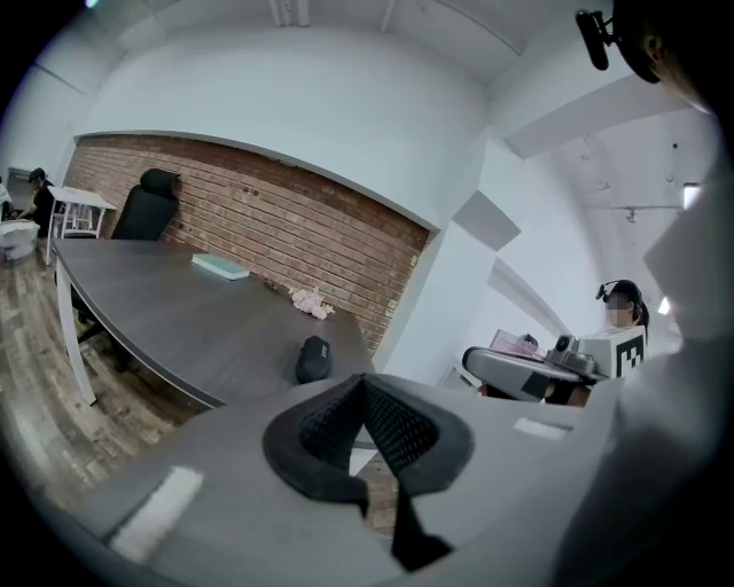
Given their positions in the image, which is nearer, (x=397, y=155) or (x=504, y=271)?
(x=397, y=155)

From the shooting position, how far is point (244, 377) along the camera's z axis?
0.859 ft

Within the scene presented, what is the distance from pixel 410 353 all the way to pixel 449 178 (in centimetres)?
108.8

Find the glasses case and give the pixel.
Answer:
(314,360)

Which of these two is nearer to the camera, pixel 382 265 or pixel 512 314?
pixel 382 265

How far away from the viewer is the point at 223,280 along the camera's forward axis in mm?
617

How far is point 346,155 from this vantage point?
2.532ft

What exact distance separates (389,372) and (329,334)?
1.715 ft

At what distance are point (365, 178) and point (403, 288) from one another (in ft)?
2.234

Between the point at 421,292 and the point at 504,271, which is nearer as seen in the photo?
the point at 421,292

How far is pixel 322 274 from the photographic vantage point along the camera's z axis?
987 mm

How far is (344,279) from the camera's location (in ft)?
3.322

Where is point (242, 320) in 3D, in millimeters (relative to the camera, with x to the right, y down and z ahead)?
(-348, 87, 434)

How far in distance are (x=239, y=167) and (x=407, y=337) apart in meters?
1.437

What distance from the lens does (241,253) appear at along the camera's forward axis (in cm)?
88.2

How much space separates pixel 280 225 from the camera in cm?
90.0

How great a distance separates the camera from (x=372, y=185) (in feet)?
2.702

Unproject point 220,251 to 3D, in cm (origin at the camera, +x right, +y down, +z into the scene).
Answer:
(-86.1, -23.4, 85.4)
